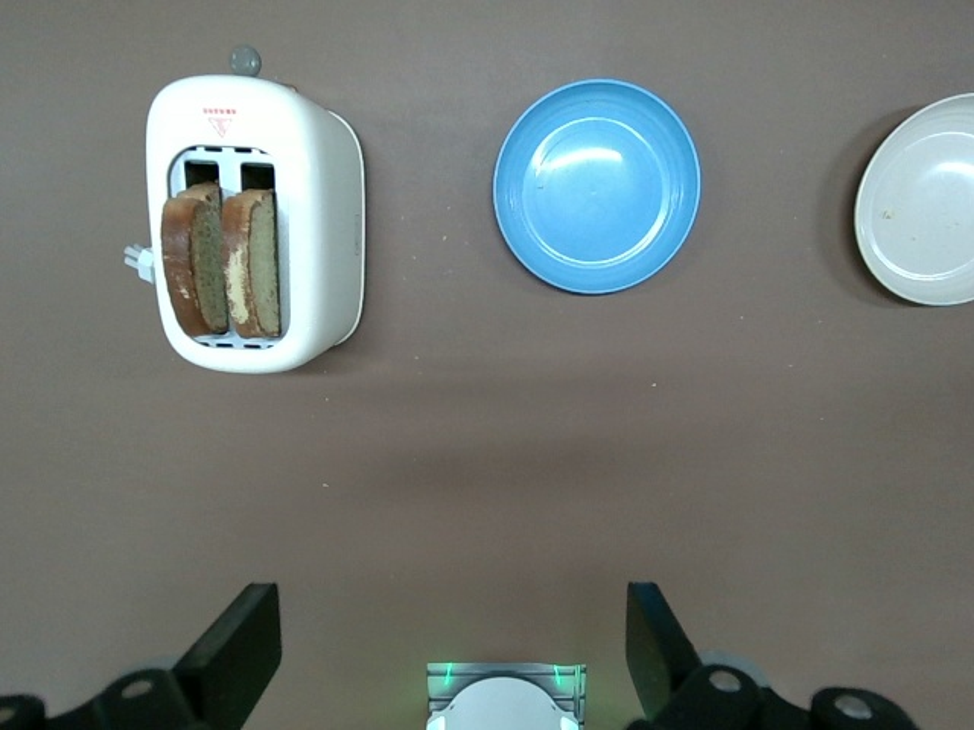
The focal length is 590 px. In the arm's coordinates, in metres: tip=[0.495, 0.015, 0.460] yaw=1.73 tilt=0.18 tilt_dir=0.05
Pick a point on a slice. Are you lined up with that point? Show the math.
Slice: pixel (248, 219)
Spot straight below the gripper: (490, 313)
Gap right in the image ≈ -0.158 m
Gap up in the image ≈ 0.100 m
Image right, in the arm's axes = (cos(yaw), sin(yaw)) = (cos(1.73), sin(1.73)) = (-0.159, 0.987)
Image up, in the arm's axes = (-sin(yaw), cos(yaw)) = (-0.987, -0.159)
Move = gap right · image right + gap up · image up = -0.158 · (-0.159, 0.987) + 0.100 · (-0.987, -0.159) = (-0.074, -0.172) m
Target = tip + move = (0.495, 0.015) + (-0.074, -0.172) = (0.421, -0.157) m
Length of the move = √((-0.074)² + (-0.172)²) = 0.187 m
Lined up (within 0.02 m)? 0.187 ≥ 0.02, so no
